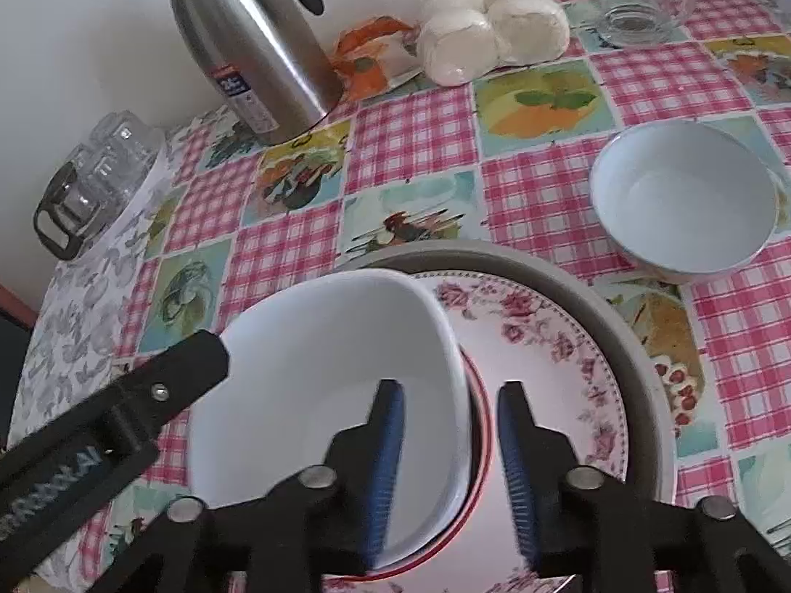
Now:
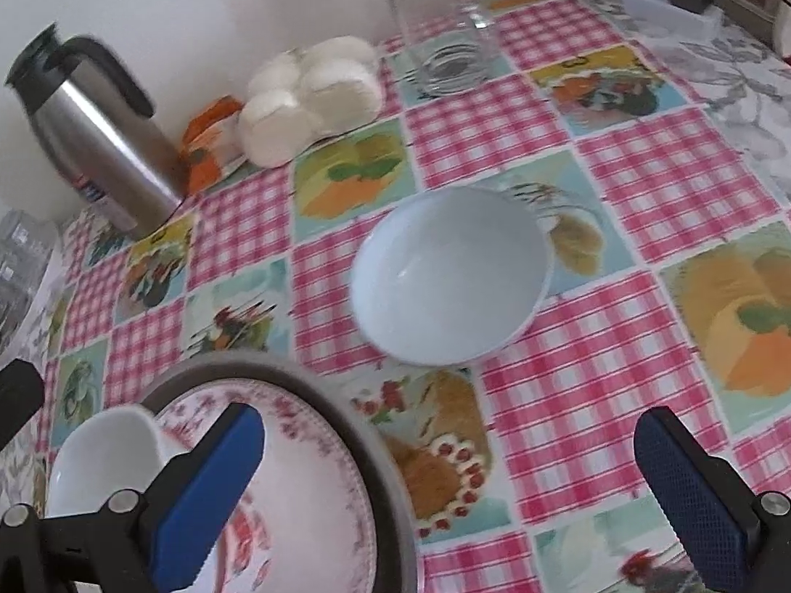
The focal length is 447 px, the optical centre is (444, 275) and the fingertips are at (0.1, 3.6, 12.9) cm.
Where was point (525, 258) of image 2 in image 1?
[748, 197]
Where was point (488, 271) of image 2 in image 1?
[709, 202]
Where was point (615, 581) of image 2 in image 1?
out of view
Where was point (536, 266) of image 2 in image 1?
[762, 200]
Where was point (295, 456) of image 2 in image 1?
[517, 362]
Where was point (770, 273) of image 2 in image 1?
out of view
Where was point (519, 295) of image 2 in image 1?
[749, 226]
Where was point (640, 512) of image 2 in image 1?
out of view
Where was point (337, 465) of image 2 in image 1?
[581, 369]
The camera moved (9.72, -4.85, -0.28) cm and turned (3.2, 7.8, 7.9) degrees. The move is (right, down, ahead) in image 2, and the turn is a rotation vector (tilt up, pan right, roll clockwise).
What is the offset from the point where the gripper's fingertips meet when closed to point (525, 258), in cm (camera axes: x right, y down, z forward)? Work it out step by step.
Match in image 1: (748, 197)
Lens distortion: too large to triangulate
Estimated depth ≈ 24.7 cm
Right of the camera = (x − centre x) × depth / focal length = (525 − 444) × 24.7 / 447 = 4.5 cm
Down from the camera = (y − centre y) × depth / focal length = (258 − 275) × 24.7 / 447 = -0.9 cm
From the fingertips = (right, down, depth) − fingertips = (4.5, -0.9, 24.7) − (0.1, 3.6, 12.9) = (4.4, -4.5, 11.8) cm
Between the fingers? no
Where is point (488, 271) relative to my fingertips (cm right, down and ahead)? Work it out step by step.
Match in image 1: (709, 202)
Lens distortion: too large to triangulate
Estimated depth ≈ 26.5 cm
Right of the camera = (x − centre x) × depth / focal length = (488 − 444) × 26.5 / 447 = 2.6 cm
Down from the camera = (y − centre y) × depth / focal length = (271 − 275) × 26.5 / 447 = -0.2 cm
From the fingertips = (right, down, depth) − fingertips = (2.6, -0.2, 26.5) − (0.1, 3.6, 12.9) = (2.5, -3.8, 13.6) cm
Between the fingers? no
